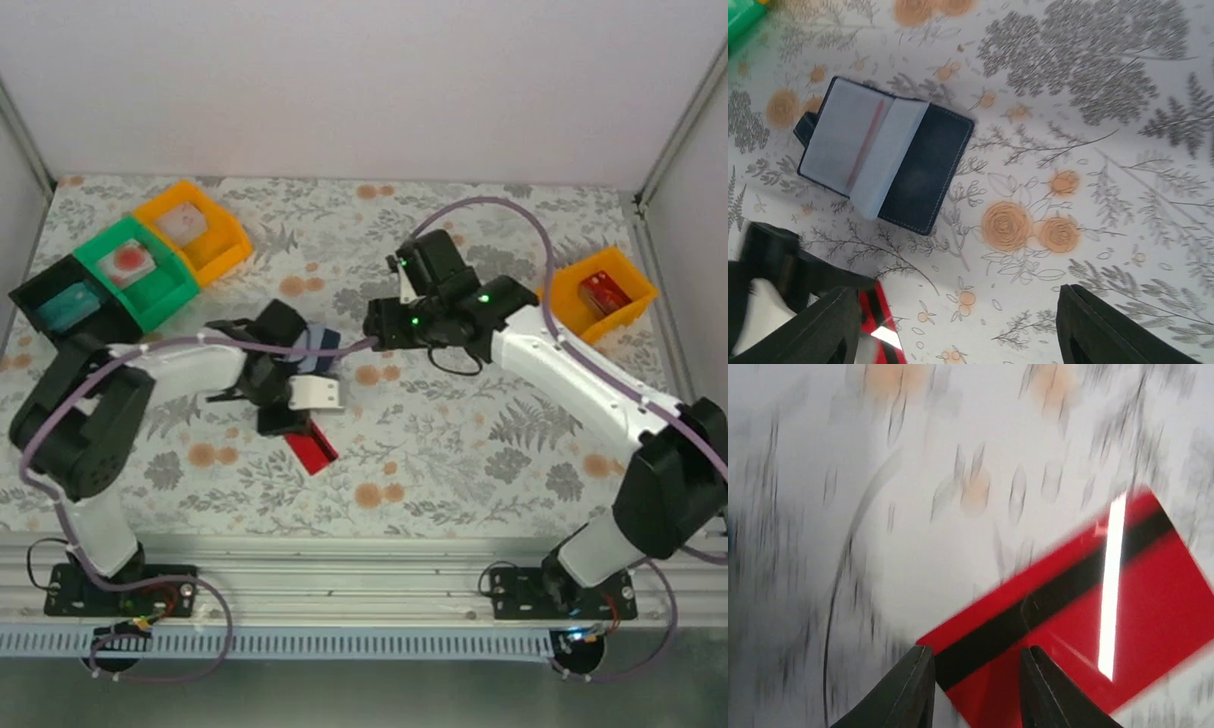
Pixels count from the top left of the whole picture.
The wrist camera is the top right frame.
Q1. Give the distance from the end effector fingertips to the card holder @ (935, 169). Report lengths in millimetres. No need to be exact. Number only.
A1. 192

